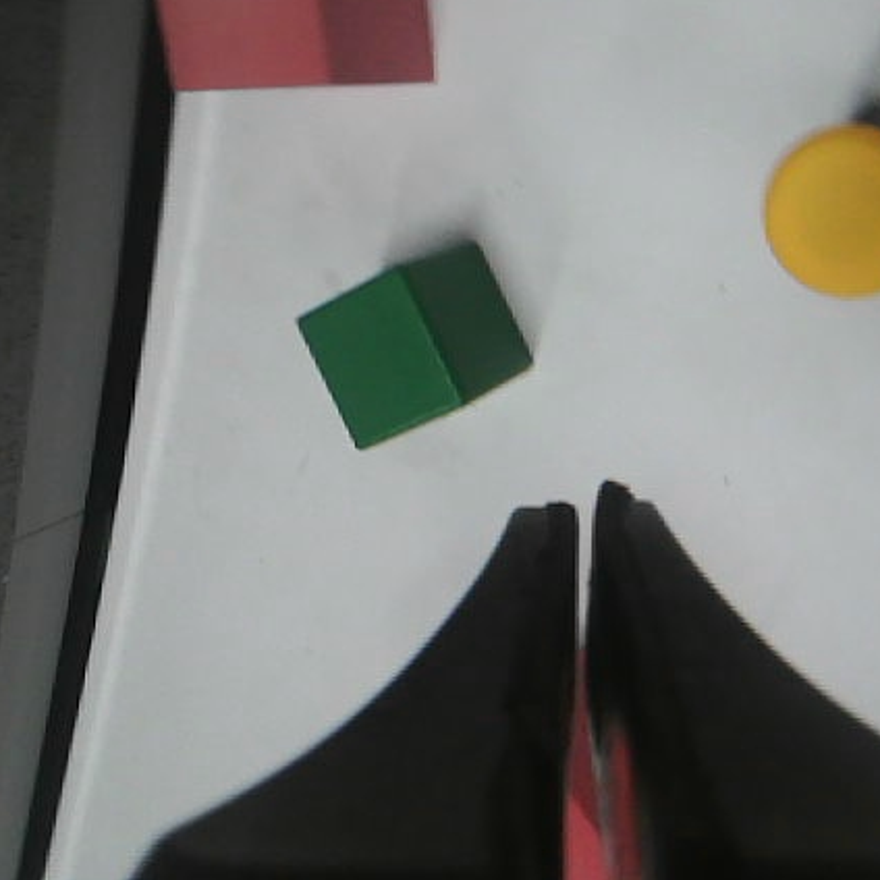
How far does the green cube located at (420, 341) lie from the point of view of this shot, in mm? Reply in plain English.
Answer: Looking through the camera, the green cube located at (420, 341) is about 312 millimetres away.
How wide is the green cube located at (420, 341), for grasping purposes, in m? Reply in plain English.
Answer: Side to side, the width of the green cube located at (420, 341) is about 0.064 metres.
